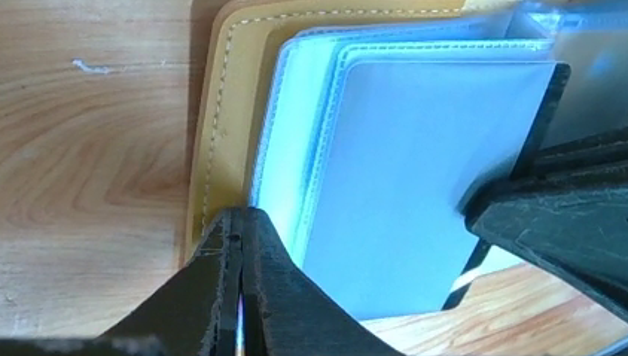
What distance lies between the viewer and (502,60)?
0.502 feet

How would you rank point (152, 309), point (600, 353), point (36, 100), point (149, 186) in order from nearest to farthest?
point (152, 309)
point (36, 100)
point (149, 186)
point (600, 353)

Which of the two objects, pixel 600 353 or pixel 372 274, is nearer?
pixel 372 274

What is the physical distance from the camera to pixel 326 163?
0.149 metres

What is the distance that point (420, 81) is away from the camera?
14.6cm

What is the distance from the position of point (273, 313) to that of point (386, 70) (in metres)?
0.072

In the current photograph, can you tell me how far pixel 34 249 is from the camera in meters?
0.123

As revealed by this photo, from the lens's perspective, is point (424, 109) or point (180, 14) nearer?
point (180, 14)

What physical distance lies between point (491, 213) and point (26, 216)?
10.8 centimetres

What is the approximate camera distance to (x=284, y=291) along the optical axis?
96 millimetres

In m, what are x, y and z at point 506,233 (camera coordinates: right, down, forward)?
(0.047, 0.014, 0.167)

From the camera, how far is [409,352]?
0.865 feet

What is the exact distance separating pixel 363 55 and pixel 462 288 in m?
0.090

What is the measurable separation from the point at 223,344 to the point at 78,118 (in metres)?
0.059

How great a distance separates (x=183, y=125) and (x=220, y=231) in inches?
0.92

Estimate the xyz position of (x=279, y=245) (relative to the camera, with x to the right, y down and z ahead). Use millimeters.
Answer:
(-7, 12, 120)

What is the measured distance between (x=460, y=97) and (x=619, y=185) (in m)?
0.041

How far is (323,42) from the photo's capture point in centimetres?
13.1

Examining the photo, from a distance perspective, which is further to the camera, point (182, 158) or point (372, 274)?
point (372, 274)

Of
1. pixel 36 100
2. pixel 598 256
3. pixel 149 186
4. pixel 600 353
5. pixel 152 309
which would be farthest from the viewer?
pixel 600 353

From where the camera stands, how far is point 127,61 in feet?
0.374

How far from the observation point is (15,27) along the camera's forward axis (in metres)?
0.097

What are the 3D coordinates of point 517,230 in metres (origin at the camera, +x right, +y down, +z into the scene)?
(0.050, 0.013, 0.166)
